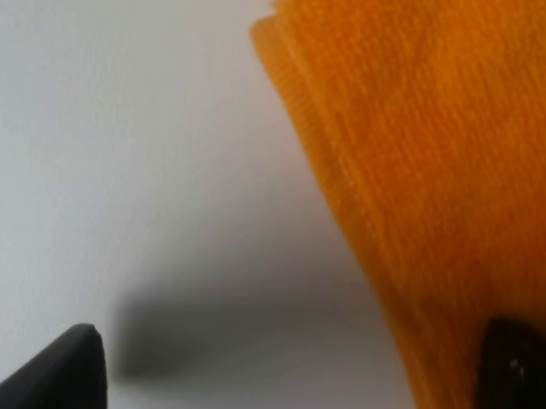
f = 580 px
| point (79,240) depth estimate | 4.9 inches |
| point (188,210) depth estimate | 4.9 inches |
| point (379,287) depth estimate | 4.8 inches |
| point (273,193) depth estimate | 4.8 inches |
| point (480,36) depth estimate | 4.4 inches |
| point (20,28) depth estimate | 4.6 inches |
